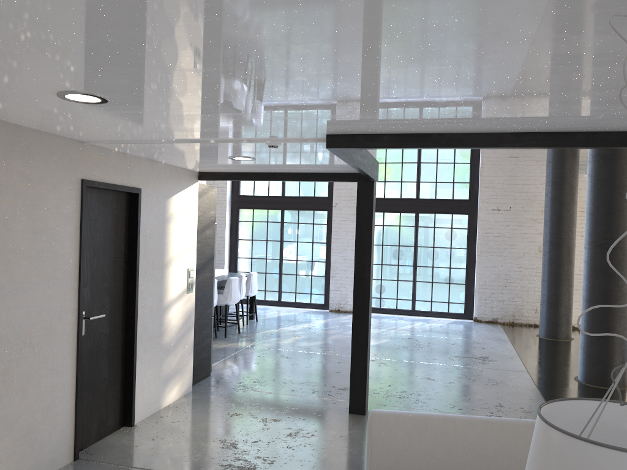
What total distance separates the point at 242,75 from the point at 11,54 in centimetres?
81

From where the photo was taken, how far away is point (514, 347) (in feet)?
28.0

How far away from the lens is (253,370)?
659cm

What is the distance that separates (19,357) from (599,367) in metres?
6.06

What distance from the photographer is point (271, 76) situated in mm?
2076

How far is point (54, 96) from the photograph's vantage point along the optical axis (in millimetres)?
2532

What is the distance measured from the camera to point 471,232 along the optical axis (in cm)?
1131

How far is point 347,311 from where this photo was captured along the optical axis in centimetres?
1170

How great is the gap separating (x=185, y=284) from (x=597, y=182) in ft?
16.1

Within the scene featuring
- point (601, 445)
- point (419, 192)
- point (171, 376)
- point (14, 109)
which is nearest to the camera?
point (601, 445)

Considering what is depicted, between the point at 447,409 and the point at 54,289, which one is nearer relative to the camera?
the point at 54,289

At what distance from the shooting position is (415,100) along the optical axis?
2.35 metres

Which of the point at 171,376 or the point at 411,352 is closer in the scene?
the point at 171,376

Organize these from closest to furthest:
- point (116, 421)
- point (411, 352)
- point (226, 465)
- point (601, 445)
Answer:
1. point (601, 445)
2. point (226, 465)
3. point (116, 421)
4. point (411, 352)

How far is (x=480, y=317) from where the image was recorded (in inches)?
434

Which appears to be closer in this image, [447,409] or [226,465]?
[226,465]

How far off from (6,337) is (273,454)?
2.05m

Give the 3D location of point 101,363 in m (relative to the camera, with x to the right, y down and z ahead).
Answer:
(-1.66, 0.94, 4.25)

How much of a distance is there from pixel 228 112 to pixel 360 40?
122 cm

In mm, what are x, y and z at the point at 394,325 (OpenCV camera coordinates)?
(1518, 1556, 10233)

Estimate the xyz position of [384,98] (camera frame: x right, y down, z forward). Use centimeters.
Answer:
(31, -63, 234)

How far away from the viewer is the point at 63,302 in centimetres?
373

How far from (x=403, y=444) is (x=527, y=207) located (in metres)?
9.13
